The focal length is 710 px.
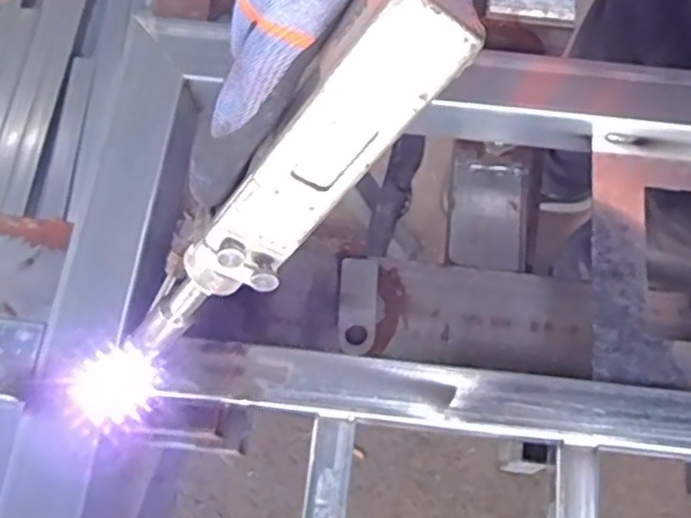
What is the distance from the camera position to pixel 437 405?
1.147 feet

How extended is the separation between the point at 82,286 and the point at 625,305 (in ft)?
0.939

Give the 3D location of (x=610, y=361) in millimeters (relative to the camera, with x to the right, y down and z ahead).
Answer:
(140, 54, 368)

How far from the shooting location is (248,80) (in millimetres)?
244

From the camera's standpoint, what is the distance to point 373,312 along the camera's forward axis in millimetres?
429

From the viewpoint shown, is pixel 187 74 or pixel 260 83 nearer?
pixel 260 83

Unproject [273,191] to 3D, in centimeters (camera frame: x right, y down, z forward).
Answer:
(-2.6, -2.4, 25.4)

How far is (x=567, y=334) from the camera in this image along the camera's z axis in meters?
0.423

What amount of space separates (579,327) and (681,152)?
11.8cm

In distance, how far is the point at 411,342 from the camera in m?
0.425

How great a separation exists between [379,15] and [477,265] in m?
0.256

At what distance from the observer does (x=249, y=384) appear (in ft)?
1.159

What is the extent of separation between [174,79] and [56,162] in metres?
0.931

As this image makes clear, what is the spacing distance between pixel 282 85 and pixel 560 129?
224 millimetres

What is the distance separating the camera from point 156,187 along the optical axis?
39.0cm

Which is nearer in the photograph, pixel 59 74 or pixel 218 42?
pixel 218 42

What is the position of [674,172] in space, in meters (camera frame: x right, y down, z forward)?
(0.192, -0.051, 0.405)

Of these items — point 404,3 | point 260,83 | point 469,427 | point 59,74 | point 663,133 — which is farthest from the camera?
point 59,74

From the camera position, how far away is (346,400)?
349mm

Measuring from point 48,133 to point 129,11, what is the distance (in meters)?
0.283

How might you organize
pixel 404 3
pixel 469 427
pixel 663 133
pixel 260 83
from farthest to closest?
1. pixel 663 133
2. pixel 469 427
3. pixel 260 83
4. pixel 404 3

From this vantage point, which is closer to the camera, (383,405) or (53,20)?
(383,405)

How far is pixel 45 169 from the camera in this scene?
1246 mm
